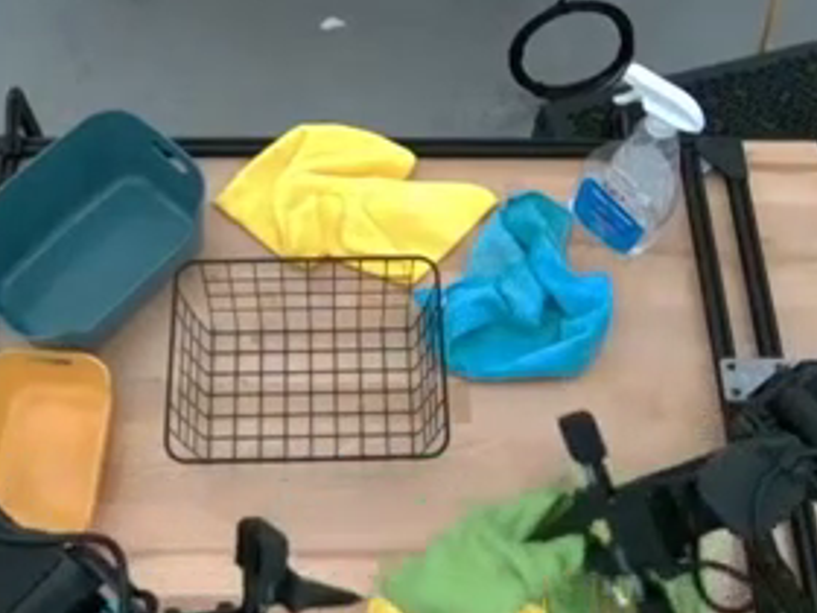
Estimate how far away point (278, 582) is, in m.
0.645
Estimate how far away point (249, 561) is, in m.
0.653
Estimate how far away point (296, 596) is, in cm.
65.6
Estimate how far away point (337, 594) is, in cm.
69.2
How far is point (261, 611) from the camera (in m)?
0.671
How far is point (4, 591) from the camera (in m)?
0.587
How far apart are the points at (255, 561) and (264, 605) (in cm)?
4.9
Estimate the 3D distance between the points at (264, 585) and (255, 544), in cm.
2.9
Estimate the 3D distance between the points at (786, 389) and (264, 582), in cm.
41.5
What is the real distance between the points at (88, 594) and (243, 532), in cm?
11.8
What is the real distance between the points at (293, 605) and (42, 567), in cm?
17.7
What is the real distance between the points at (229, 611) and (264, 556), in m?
0.058
